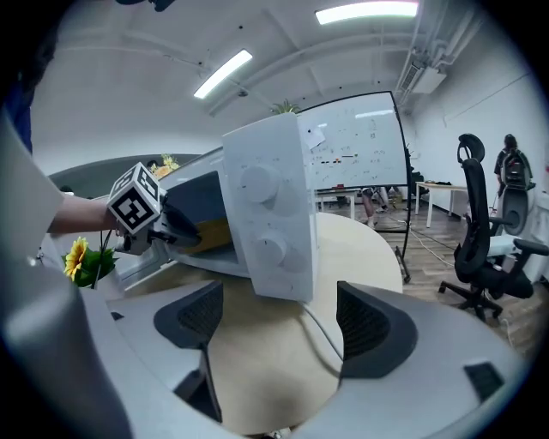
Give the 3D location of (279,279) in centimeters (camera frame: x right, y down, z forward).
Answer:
(0.5, 8.5, 17.3)

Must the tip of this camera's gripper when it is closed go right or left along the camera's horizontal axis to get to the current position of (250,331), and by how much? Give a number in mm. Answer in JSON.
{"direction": "left", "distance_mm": 28}

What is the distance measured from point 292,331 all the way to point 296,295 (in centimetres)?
5.1

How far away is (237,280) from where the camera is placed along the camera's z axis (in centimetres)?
25.9

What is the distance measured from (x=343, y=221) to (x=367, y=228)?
0.117m

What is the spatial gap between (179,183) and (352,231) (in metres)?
0.518

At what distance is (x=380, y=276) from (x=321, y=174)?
1.239m

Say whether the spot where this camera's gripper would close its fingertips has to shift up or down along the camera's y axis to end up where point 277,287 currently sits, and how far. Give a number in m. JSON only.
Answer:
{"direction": "down", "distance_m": 0.049}

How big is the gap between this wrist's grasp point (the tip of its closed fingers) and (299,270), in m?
0.065

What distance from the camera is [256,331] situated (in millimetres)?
147

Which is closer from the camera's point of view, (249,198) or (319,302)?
(249,198)

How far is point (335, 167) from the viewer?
1.162 m

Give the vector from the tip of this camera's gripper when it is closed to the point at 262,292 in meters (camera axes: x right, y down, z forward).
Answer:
(-0.014, 0.068, 0.088)

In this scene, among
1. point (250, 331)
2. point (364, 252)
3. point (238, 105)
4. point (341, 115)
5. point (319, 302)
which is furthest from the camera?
point (238, 105)

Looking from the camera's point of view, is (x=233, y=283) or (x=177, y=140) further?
(x=177, y=140)

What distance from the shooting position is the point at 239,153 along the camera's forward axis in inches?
5.54

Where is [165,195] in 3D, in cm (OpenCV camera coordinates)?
(-21.7, -4.5, 20.6)

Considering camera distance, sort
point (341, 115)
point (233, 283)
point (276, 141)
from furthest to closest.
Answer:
point (341, 115), point (233, 283), point (276, 141)

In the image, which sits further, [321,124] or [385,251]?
[321,124]

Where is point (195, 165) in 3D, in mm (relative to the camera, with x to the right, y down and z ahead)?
(-149, -98, 207)

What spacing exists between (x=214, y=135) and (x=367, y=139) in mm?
3832

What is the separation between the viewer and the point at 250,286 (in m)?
0.239

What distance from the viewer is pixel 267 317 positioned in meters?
0.168

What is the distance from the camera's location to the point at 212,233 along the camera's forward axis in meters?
0.283

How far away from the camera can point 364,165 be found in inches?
39.70

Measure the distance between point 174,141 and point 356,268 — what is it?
3.868m

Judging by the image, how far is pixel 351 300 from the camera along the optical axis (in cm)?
6.2
